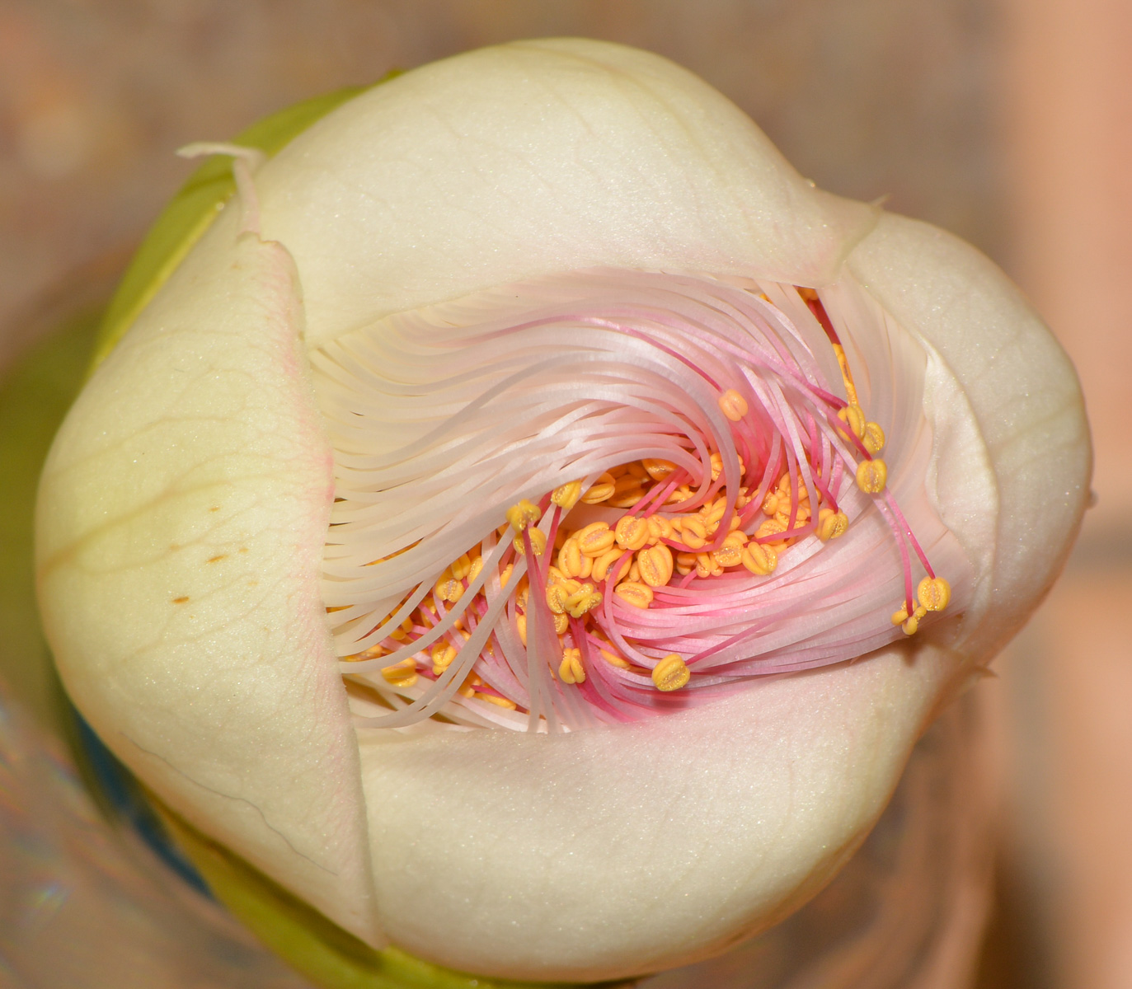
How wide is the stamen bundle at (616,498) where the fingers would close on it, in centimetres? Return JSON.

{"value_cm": 2.7}

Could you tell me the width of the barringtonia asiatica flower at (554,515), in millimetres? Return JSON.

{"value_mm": 47}

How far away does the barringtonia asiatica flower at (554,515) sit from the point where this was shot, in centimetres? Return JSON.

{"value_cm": 7.3}

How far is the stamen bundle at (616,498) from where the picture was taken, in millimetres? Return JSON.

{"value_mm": 78}

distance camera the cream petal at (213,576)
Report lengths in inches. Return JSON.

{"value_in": 2.8}

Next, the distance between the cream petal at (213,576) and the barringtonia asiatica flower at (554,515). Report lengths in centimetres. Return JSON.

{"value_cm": 1.5}

